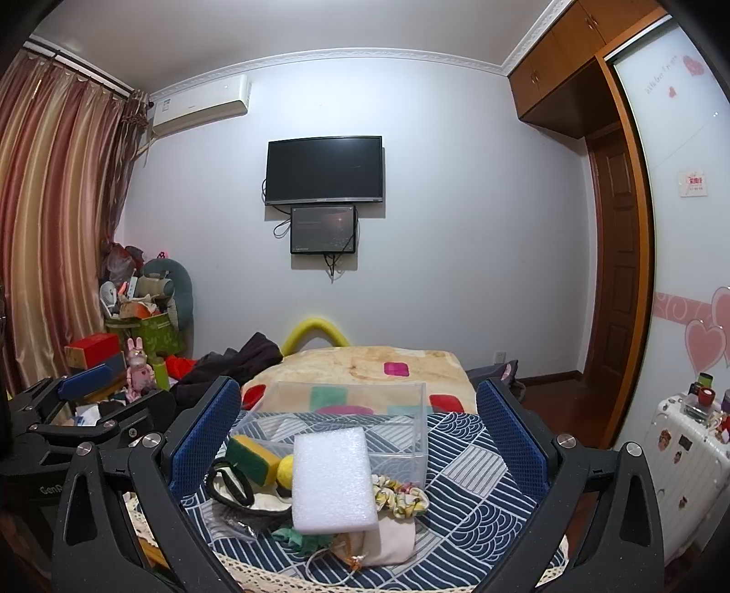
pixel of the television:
(324, 169)
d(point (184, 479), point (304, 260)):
6 ft
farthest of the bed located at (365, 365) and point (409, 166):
point (409, 166)
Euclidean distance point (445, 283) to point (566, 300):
3 ft
